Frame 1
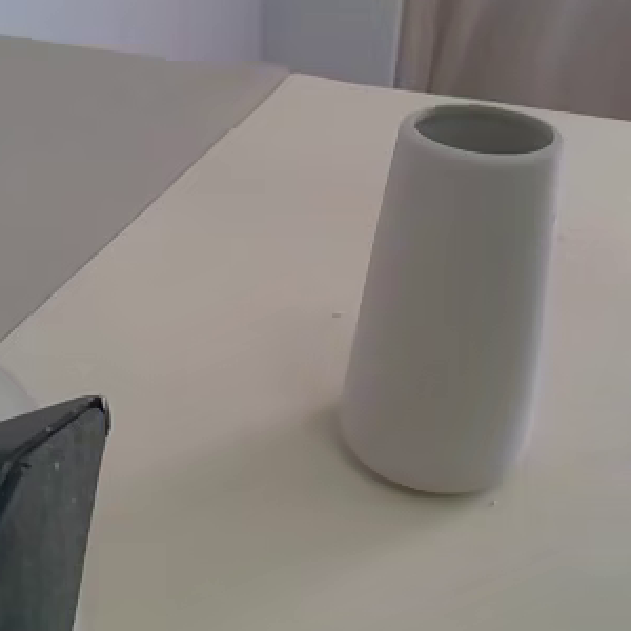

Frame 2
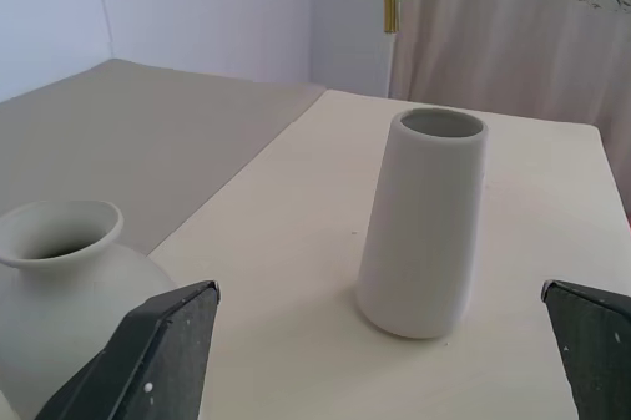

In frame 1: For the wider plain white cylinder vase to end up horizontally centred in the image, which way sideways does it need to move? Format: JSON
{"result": "left"}

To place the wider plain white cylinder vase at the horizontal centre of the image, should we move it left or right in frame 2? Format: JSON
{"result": "left"}

